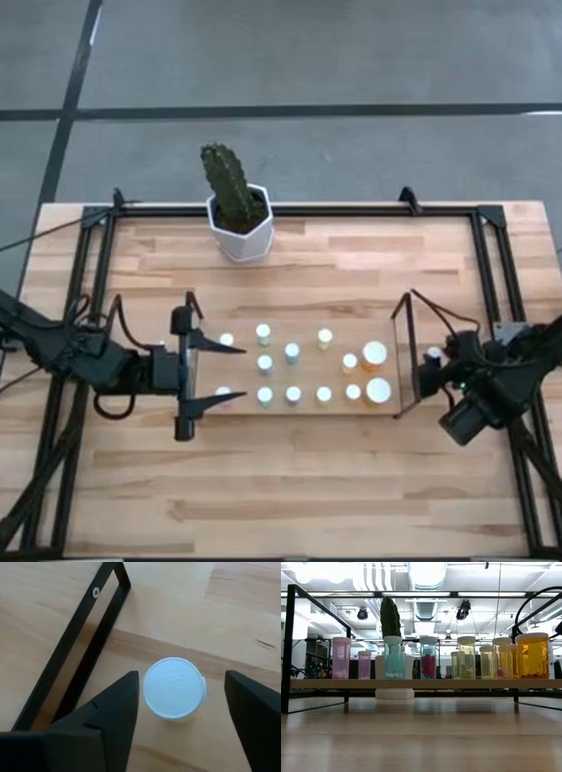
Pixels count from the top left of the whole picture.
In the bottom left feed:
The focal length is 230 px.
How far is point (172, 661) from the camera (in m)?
0.10
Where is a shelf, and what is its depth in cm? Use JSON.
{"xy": [80, 615], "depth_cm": 14.1}
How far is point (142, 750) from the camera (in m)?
0.15
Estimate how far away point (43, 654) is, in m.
0.13
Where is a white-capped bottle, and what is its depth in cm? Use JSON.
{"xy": [174, 690], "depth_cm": 9.7}
